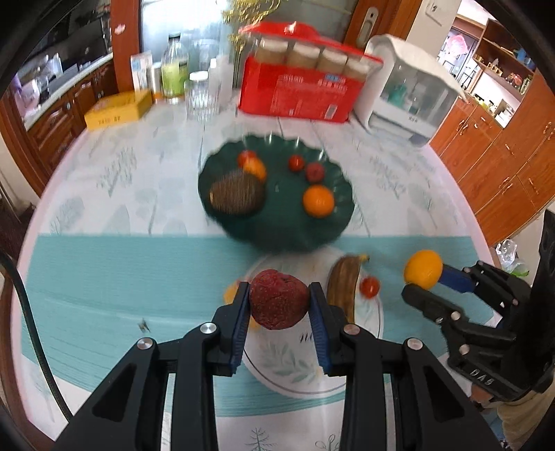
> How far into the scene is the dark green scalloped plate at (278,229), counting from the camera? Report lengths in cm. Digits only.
29.4
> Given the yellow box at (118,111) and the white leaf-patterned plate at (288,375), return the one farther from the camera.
yellow box
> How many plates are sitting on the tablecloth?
Two
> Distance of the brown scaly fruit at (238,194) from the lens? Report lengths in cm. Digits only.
25.2
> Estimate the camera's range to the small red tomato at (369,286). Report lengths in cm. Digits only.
25.5
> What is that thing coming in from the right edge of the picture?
A black robotic arm with a gripper
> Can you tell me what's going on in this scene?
Black robot grippers are handling round fruit or vegetables above a table covered with a white and teal cloth. Produce is arranged on dishes on the table, with a red holder, bottles and a white appliance toward the back. Wooden cabinets and counters surround the table.
